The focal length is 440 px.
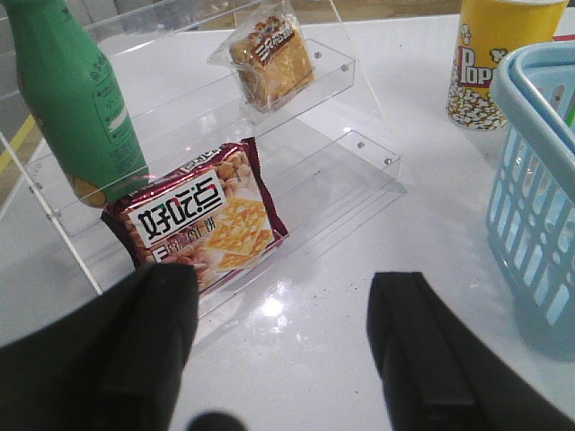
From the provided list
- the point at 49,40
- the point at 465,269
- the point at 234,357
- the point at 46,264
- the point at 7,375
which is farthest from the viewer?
the point at 46,264

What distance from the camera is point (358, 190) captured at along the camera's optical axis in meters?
0.53

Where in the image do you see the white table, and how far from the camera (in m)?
[305, 333], 0.400 m

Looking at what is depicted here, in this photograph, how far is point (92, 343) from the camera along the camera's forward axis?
0.254ft

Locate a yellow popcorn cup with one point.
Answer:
[494, 58]

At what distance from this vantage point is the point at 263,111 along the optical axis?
45.0 centimetres

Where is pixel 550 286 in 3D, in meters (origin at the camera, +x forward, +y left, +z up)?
(0.353, -0.208, -0.073)

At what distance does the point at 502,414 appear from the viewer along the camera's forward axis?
0.221 ft

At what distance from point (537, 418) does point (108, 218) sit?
0.33 m

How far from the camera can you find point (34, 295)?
0.45 metres

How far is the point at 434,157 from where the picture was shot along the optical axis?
562 mm

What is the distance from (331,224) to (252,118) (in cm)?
14.6

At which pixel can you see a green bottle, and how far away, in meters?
(73, 100), 0.312 meters

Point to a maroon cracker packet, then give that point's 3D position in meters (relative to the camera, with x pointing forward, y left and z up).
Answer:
[202,220], at (0.382, 0.074, -0.022)

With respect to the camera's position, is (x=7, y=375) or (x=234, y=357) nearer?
(x=7, y=375)

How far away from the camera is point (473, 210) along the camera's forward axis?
49.4 centimetres

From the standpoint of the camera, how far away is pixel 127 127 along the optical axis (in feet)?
1.18

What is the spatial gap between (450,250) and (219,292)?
9.42 inches

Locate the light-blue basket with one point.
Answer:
(539, 225)

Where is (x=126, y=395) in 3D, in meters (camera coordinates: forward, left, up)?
(0.071, 0.026, -0.032)

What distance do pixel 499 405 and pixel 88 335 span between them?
70 millimetres

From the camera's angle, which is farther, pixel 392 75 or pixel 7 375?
pixel 392 75

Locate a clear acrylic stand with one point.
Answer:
[359,148]
